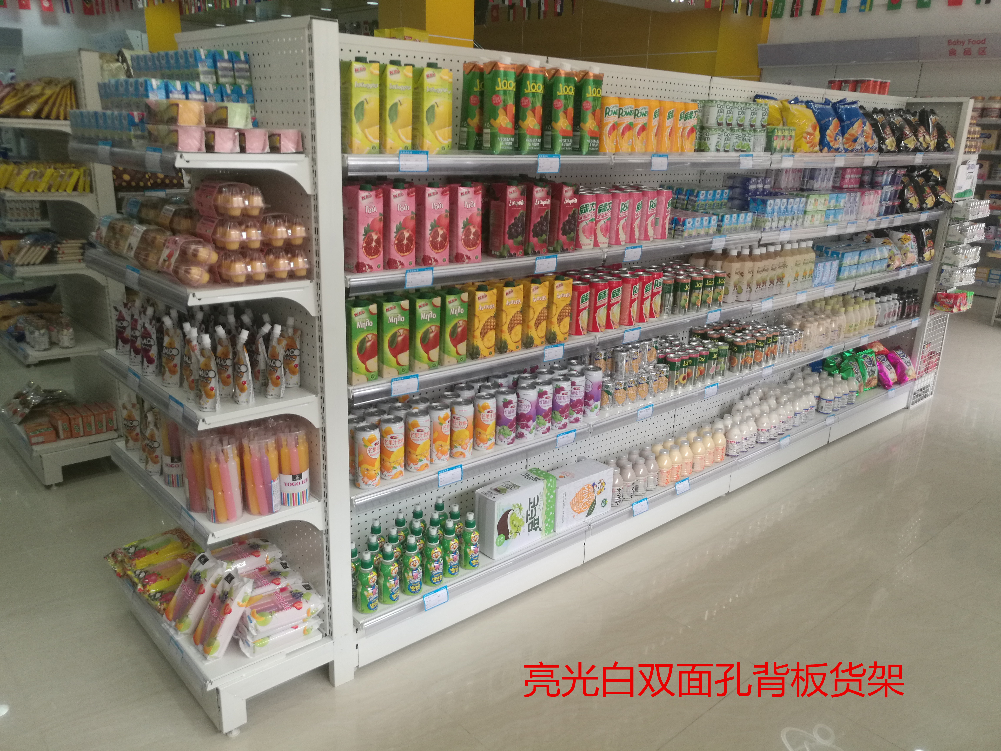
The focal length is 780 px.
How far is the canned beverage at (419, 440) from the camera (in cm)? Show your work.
Edges: (416, 407), (418, 471)
Actual span ≈ 18.1 cm
Span in the image = √((418 - 416)² + (471 - 407)²) = 64 px
Distance = focal length × actual span / span in the image = 780 × 18.1 / 64 = 220.6 cm
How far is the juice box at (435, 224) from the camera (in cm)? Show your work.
Edges: (432, 182), (432, 266)
Actual span ≈ 21.9 cm
Span in the image = 266 - 182 = 84 px
Distance = focal length × actual span / span in the image = 780 × 21.9 / 84 = 203.4 cm
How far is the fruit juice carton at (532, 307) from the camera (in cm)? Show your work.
Edges: (533, 277), (536, 346)
Actual span ≈ 21.3 cm
Span in the image = √((536 - 533)² + (346 - 277)²) = 69 px
Distance = focal length × actual span / span in the image = 780 × 21.3 / 69 = 240.8 cm
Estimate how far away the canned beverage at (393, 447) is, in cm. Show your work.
Edges: (392, 414), (391, 479)
Actual span ≈ 17.7 cm
Span in the image = √((392 - 391)² + (479 - 414)²) = 65 px
Distance = focal length × actual span / span in the image = 780 × 17.7 / 65 = 212.4 cm
